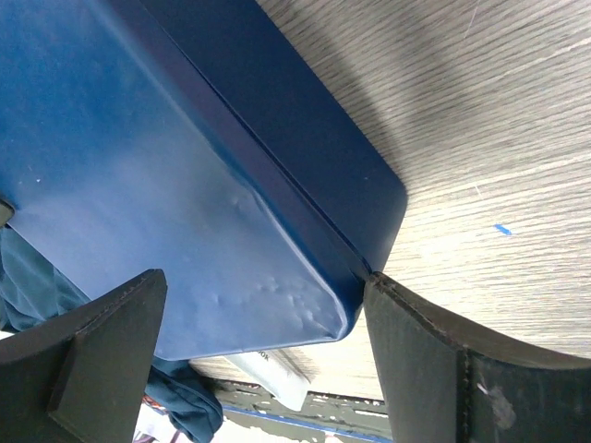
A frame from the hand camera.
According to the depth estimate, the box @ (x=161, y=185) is 0.144m from the camera.
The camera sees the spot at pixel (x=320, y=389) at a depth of 0.362m.
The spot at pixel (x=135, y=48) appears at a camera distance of 0.112m.
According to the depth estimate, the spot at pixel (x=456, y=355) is 0.076m from the camera.
